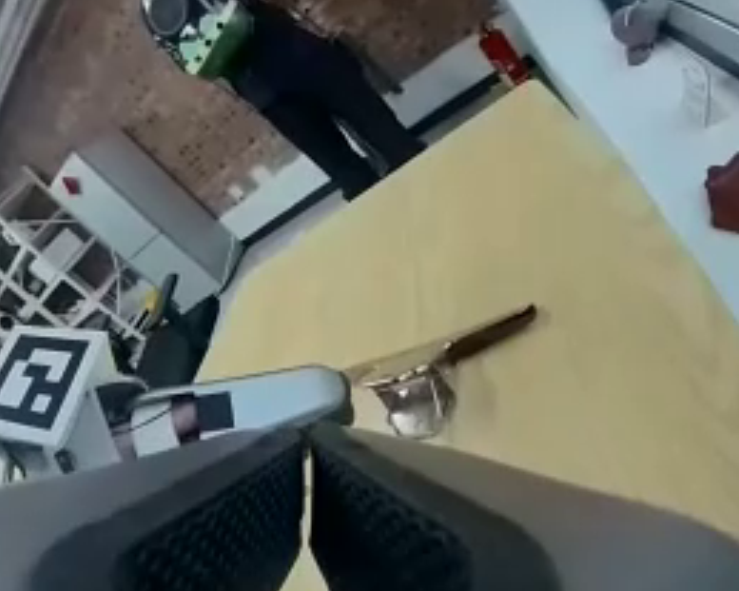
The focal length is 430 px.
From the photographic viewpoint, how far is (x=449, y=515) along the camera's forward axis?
2.84 inches

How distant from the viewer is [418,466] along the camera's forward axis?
0.09 meters

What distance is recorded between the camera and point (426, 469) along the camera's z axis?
0.09 meters

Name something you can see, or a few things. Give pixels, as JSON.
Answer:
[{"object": "person", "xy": [246, 49]}]

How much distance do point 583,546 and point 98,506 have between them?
7.7 centimetres

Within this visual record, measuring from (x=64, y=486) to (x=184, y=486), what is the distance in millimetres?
22

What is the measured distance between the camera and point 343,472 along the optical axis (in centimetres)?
9.6

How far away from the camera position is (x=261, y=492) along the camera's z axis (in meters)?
0.09

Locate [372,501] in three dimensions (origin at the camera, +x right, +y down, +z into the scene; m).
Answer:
(0.001, 0.042, 0.087)

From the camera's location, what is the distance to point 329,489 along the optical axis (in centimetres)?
10.3

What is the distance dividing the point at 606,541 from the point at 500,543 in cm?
1.7

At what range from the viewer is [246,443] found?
97 millimetres

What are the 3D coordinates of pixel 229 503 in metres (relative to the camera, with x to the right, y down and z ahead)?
(-0.026, 0.041, 0.080)

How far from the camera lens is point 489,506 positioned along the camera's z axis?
0.245 ft
